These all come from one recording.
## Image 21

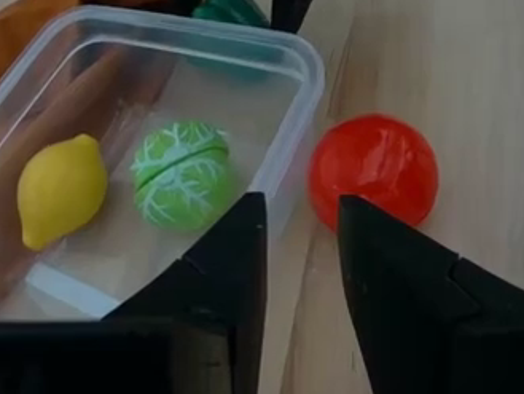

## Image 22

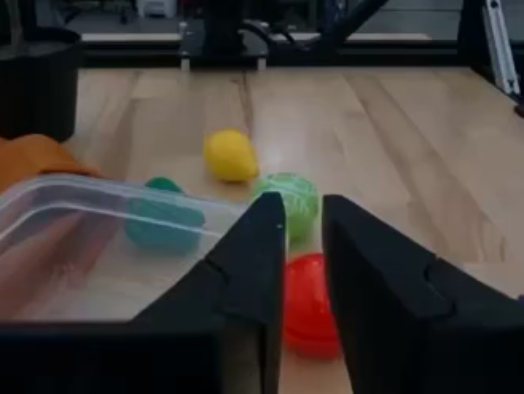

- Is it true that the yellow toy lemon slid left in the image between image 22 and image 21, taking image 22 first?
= yes
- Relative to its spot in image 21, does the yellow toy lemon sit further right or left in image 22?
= right
